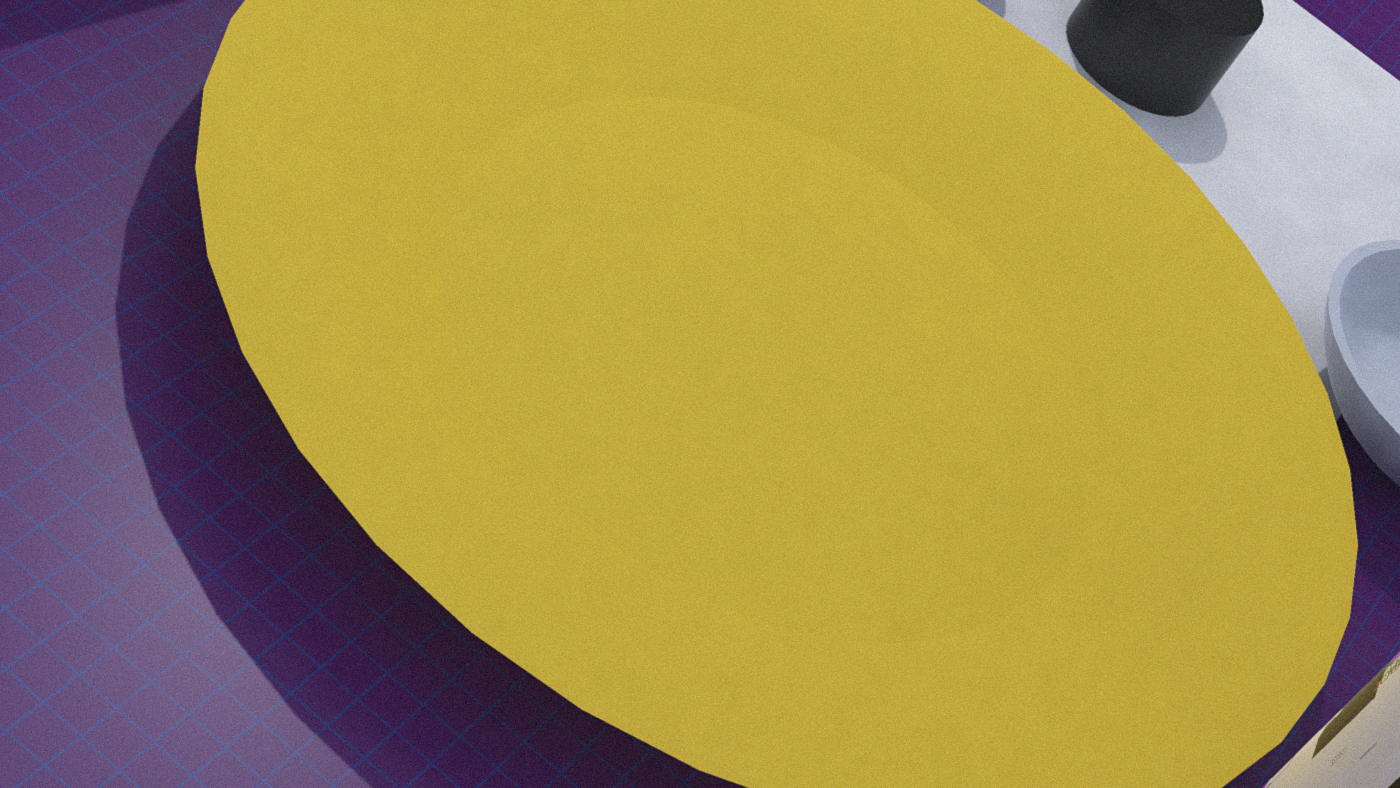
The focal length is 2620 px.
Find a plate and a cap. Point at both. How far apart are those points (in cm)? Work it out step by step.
Plate: at (789, 380), depth ~ 54.5 cm
Cap: at (1161, 48), depth ~ 66.1 cm
Gap across the image ~ 12.9 cm
Depth gap = 66.1 - 54.5 = 11.6 cm
Straight-line distance = sqrt(gap across the image**2 + depth gap**2) = sqrt(12.9**2 + 11.6**2) = 17.3 cm
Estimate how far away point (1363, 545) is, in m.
0.595
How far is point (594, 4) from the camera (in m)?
0.590
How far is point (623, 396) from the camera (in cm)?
52.2
